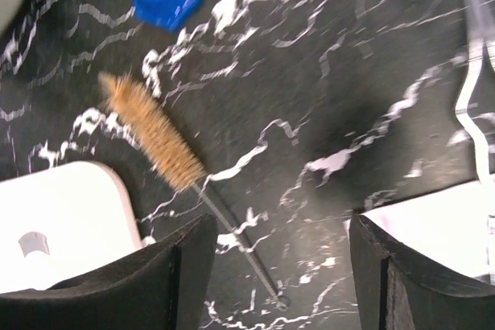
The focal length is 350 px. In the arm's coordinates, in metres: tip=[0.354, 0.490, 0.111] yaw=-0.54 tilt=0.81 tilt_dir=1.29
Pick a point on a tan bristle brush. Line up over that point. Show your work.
Tan bristle brush: pixel (179, 166)
Going straight down, the gripper lands at: (320, 193)
Offset right in the image ~ -0.096 m
Offset up in the image ~ 0.018 m
Image right, in the arm's axes = (cos(yaw), sin(yaw)) = (cos(-0.54), sin(-0.54)) = (0.858, -0.514)
Image up, in the arm's axes = (-sin(yaw), cos(yaw)) = (0.514, 0.858)
Move = offset right * image right + offset up * image up = -0.096 * (0.858, -0.514) + 0.018 * (0.514, 0.858) = (-0.073, 0.065) m
Target = tip + move = (0.354, 0.490) + (-0.073, 0.065) = (0.281, 0.555) m
Length of the move = sqrt((-0.073)**2 + 0.065**2) = 0.098 m
Lined up to begin with (within 0.02 m)? 0.098 >= 0.02, so no
